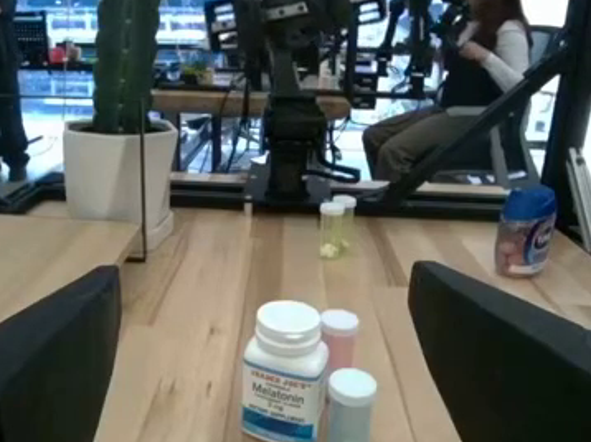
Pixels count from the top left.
Suppose you drive the end effector forward by 10 cm. Would you still come up short of the white cap at pixel 352,385? Answer yes or no.
yes
Suppose you drive the end effector forward by 22 cm. Would you still come up short of the white bottle at pixel 286,353? Answer yes or no.
no
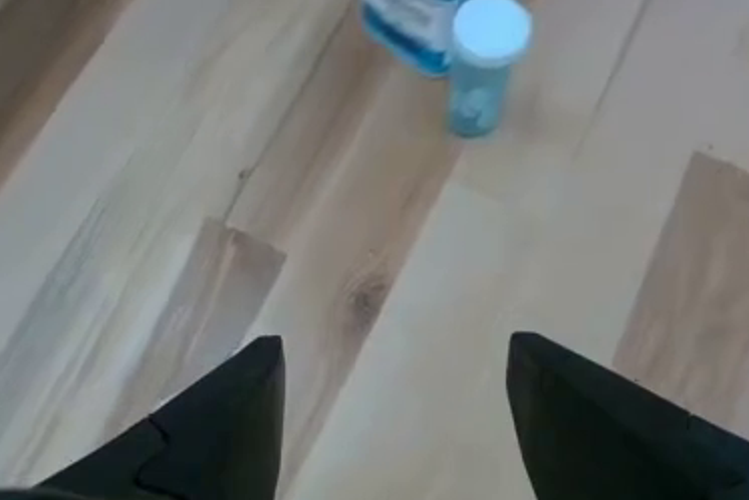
Suppose you drive the end effector forward by 10 cm. Would you still come up short of the small teal bottle at pixel 492,21? Answer yes or no.
yes
